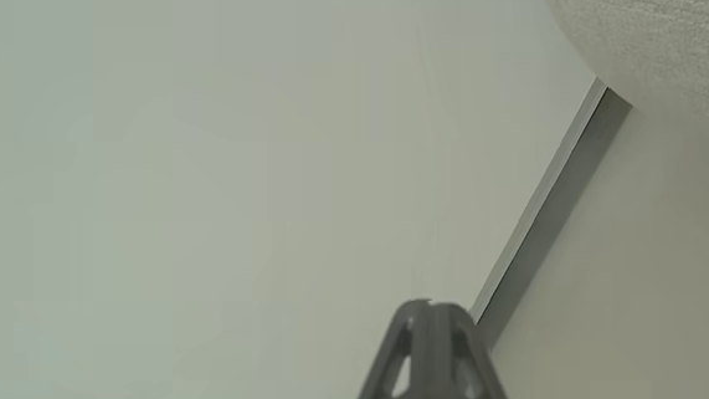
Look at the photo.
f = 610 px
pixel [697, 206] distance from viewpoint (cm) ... 61.3
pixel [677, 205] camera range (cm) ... 64.0
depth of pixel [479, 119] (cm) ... 71.7
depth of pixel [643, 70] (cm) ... 30.9
